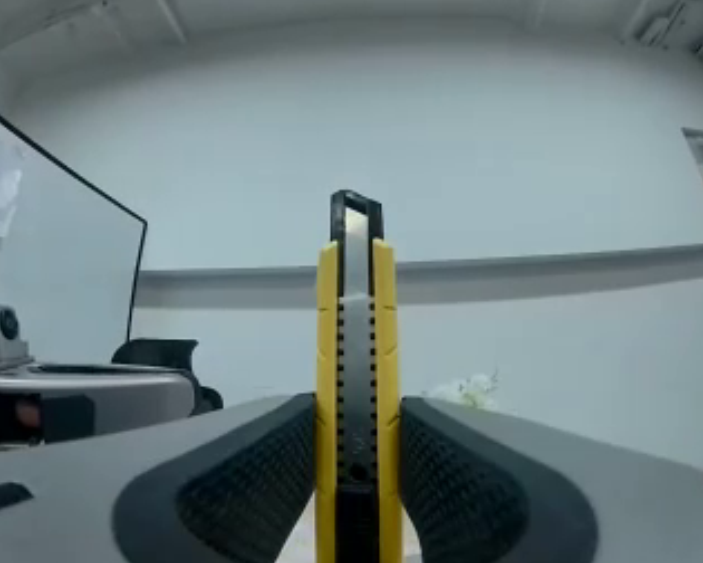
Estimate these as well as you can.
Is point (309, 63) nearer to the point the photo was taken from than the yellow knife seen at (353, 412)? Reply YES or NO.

NO

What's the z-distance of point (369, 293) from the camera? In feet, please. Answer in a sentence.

It's roughly 0.4 ft from the lens.

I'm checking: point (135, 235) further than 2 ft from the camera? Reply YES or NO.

YES

